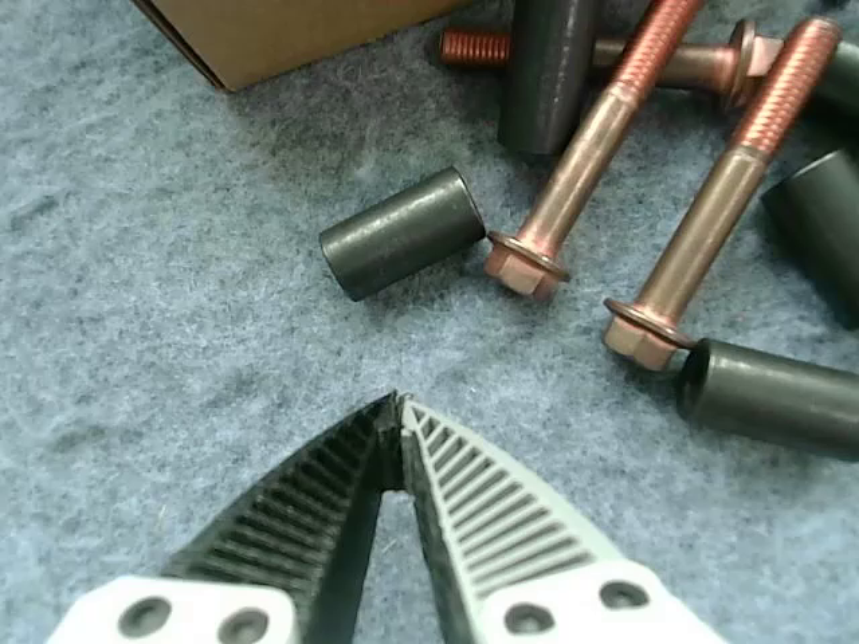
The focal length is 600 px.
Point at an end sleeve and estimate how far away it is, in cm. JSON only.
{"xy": [780, 396], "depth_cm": 11.7}
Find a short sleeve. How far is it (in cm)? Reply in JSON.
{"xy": [401, 231], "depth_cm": 13.0}
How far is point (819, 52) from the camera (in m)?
0.12
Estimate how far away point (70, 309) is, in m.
0.15
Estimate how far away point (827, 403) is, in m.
0.12
